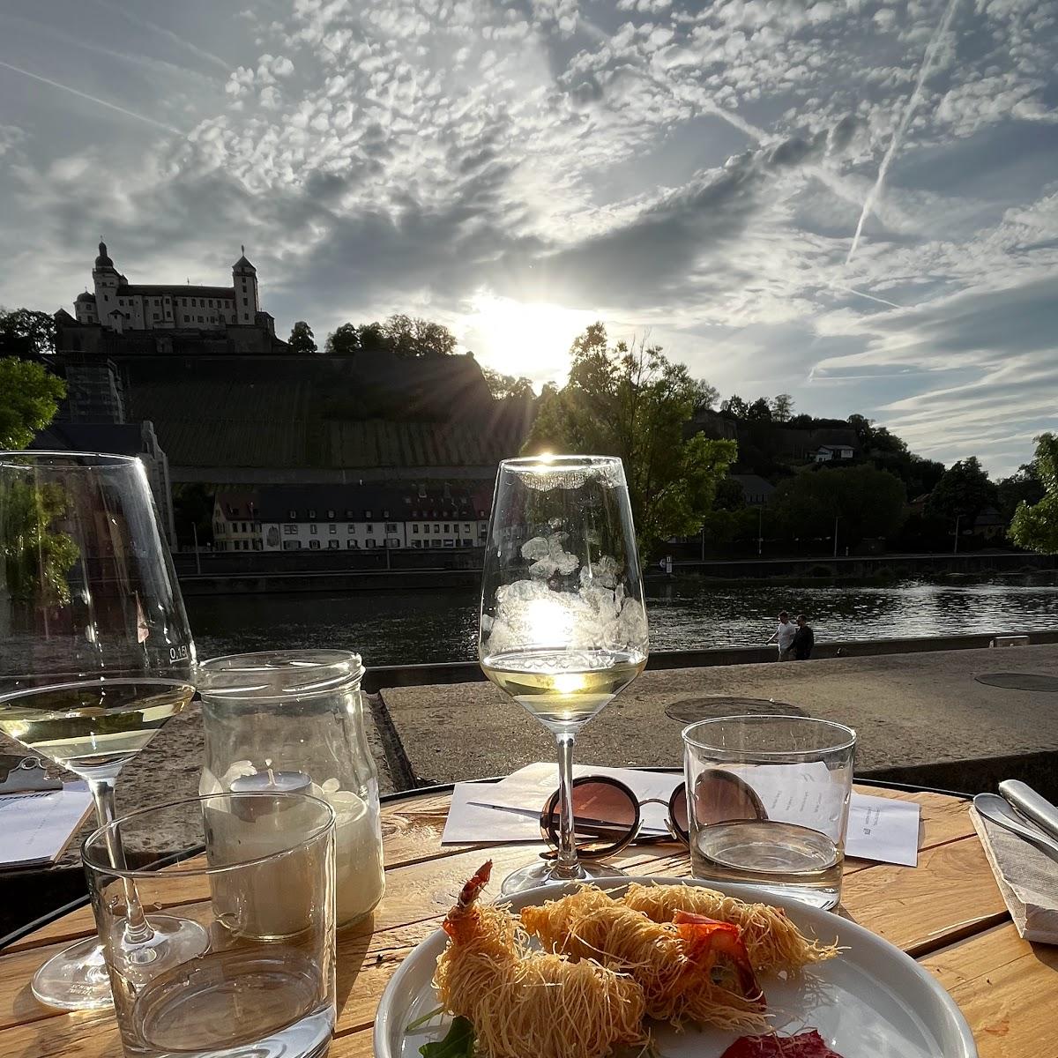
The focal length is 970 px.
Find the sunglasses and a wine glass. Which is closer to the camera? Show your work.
Sunglasses: pixel (624, 813), depth ≈ 58.9 cm
Wine glass: pixel (561, 612), depth ≈ 52.3 cm
Compare the depths: 52.3 < 58.9
Closer: wine glass
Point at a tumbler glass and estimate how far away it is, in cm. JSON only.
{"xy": [771, 804], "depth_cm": 47.6}
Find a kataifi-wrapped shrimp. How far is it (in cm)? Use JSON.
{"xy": [658, 957], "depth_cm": 37.0}
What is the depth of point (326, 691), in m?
0.459
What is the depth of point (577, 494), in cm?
50.9
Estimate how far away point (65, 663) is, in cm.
45.3
